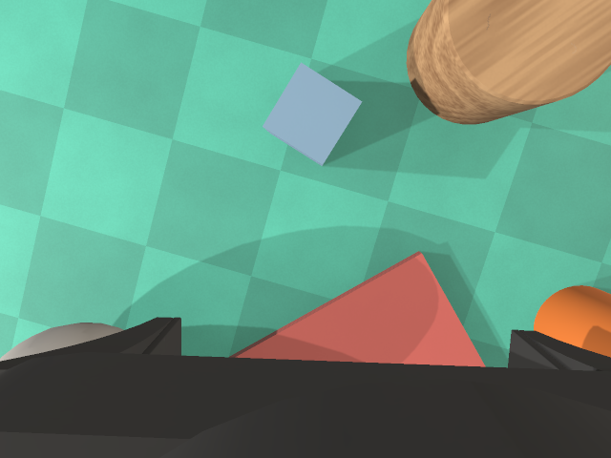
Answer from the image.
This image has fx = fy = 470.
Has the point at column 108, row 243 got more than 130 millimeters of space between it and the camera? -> Yes
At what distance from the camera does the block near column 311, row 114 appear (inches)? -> 6.9 inches from the camera.
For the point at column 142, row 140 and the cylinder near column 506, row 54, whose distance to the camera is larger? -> It's the point at column 142, row 140.
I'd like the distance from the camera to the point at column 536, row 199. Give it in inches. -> It's roughly 8.2 inches from the lens.
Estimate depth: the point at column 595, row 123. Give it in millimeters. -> I'd say 203 millimeters.
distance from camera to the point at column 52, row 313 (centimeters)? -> I'd say 21.9 centimeters.
